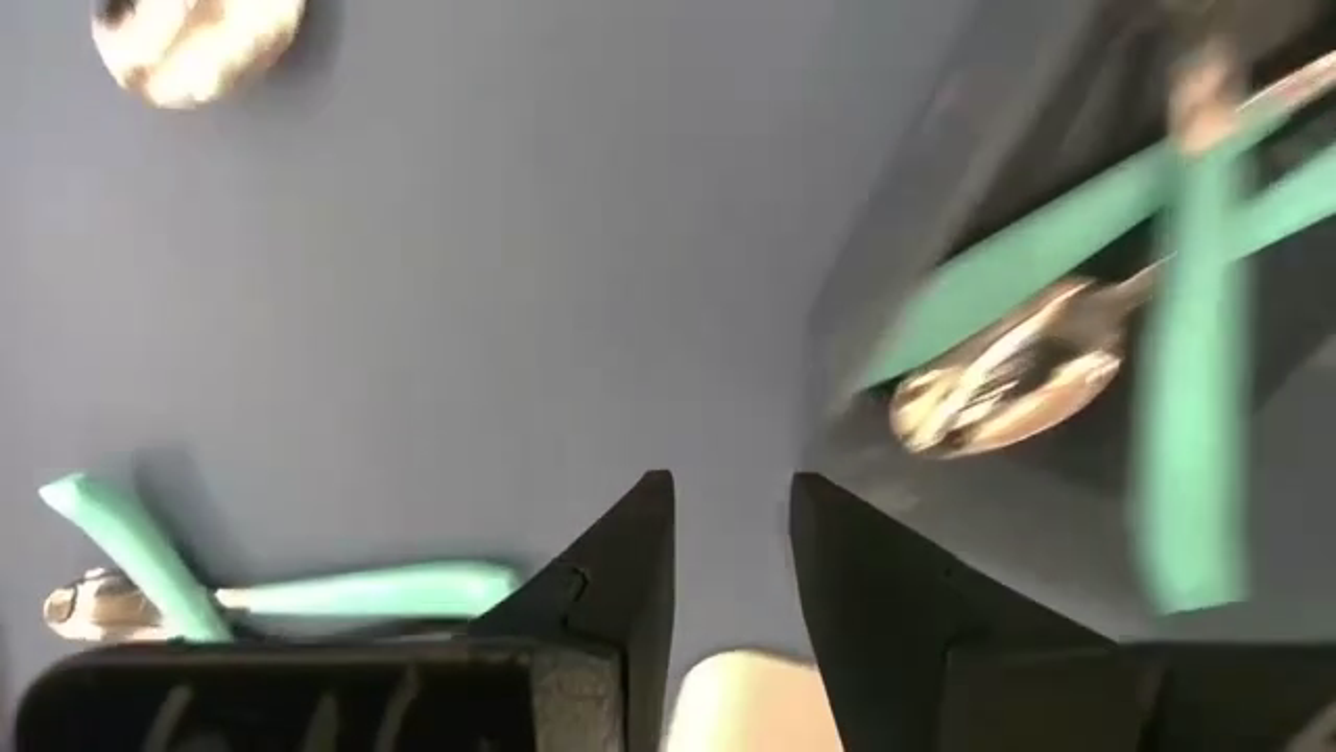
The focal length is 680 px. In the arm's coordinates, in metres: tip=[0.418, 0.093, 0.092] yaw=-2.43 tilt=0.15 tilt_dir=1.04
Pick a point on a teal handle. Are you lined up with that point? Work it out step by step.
Teal handle: at (105, 510)
Going straight down, the gripper lands at: (755, 323)
Offset right in the image ≈ -0.231 m
Offset up in the image ≈ -0.075 m
Image right, in the arm's axes = (cos(yaw), sin(yaw)) = (cos(-2.43), sin(-2.43)) = (-0.757, -0.653)
Image up, in the arm's axes = (-sin(yaw), cos(yaw)) = (0.653, -0.757)
Move = offset right × image right + offset up × image up = -0.231 × (-0.757, -0.653) + (-0.075) × (0.653, -0.757) = (0.126, 0.208) m
New position = tip + move = (0.418, 0.093) + (0.126, 0.208) = (0.544, 0.301) m
Length of the move = √(0.126² + 0.208²) = 0.243 m
Lined up (within 0.02 m)? 0.243 ≥ 0.02, so no
